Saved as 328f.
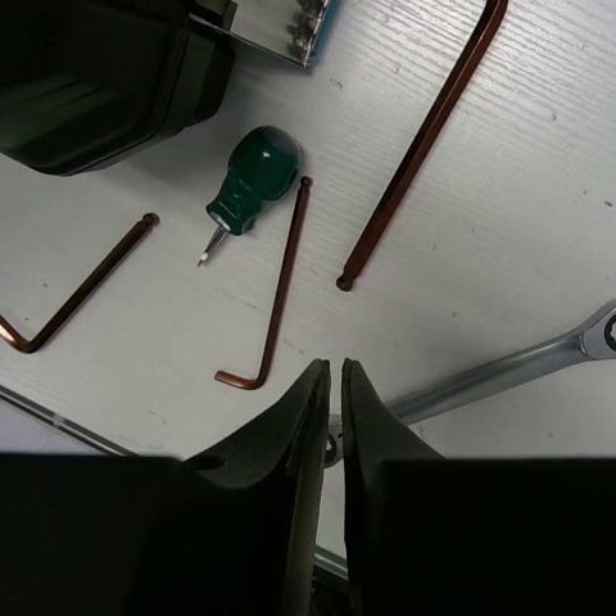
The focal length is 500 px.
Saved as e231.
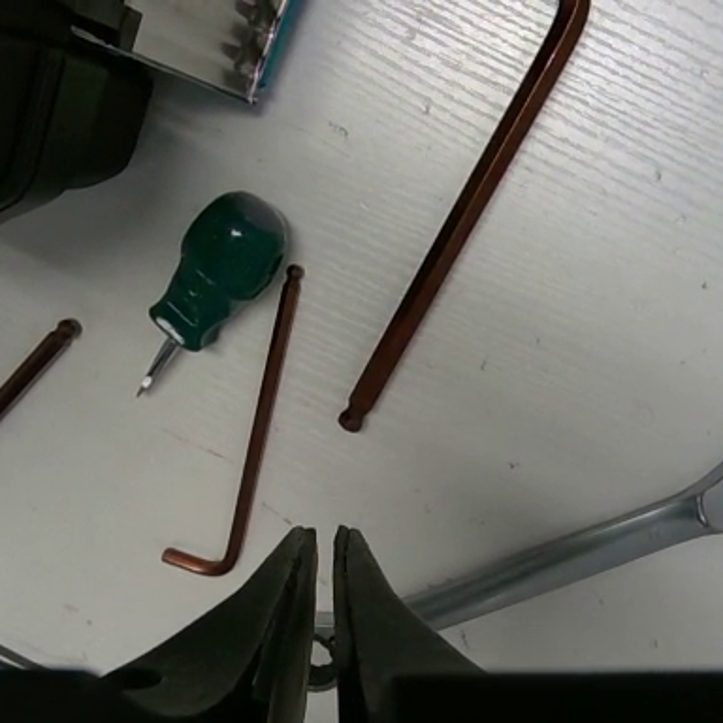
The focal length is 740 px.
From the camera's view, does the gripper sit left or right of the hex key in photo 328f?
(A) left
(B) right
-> B
